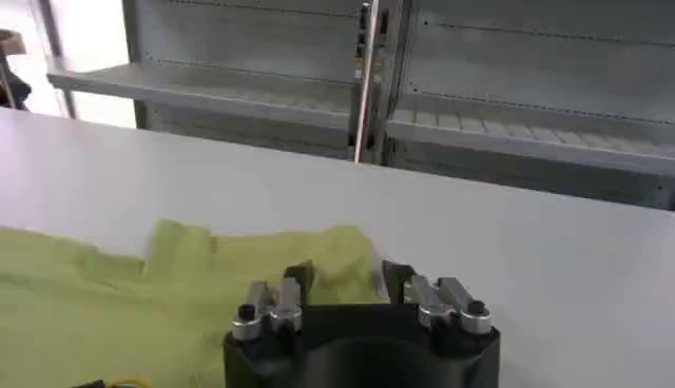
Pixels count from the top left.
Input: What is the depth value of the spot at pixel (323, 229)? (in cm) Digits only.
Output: 28.3
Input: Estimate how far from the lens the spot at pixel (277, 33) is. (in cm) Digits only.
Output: 117.5
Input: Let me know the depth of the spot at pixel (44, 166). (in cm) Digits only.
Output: 34.4
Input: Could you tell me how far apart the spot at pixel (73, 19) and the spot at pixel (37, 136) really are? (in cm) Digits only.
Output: 165.7
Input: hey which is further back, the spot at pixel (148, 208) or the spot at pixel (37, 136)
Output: spot at pixel (37, 136)
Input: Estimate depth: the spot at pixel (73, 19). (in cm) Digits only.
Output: 159.4
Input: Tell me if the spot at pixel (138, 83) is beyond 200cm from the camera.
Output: nope
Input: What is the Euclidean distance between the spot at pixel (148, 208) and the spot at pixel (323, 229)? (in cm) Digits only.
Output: 14.9
